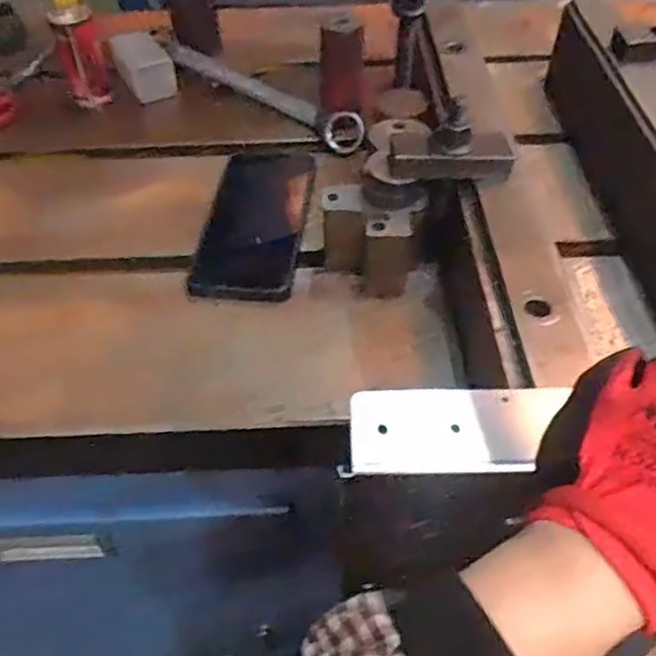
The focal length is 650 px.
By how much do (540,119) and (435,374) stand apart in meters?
0.34

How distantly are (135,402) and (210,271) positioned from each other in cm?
12.7

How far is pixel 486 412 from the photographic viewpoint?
0.32 m

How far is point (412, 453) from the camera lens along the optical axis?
0.30 meters

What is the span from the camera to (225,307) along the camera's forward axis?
18.62 inches

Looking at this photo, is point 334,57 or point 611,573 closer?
point 611,573

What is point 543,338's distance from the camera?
0.35 meters

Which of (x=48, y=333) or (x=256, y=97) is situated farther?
(x=256, y=97)

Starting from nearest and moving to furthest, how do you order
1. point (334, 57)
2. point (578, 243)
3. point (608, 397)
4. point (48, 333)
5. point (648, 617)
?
point (648, 617)
point (608, 397)
point (48, 333)
point (578, 243)
point (334, 57)

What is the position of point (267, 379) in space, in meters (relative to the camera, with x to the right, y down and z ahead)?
(-0.040, 0.034, 0.430)

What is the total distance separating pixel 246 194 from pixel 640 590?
0.41 metres

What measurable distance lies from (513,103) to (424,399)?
0.46 m

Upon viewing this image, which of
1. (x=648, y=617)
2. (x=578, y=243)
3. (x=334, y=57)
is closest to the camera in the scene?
(x=648, y=617)

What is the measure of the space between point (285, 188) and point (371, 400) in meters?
0.28

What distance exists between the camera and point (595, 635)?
0.24 meters

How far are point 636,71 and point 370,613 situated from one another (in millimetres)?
471

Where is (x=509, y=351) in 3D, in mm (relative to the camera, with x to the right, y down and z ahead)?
(100, 13, 357)

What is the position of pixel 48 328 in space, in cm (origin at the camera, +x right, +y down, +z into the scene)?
(-19.9, 0.0, 46.2)

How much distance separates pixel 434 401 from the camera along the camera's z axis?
1.046 feet

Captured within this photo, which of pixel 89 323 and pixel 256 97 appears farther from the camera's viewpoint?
pixel 256 97

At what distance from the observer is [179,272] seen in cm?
49.6

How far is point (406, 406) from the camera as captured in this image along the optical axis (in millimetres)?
319

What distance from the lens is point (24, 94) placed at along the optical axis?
0.73 metres
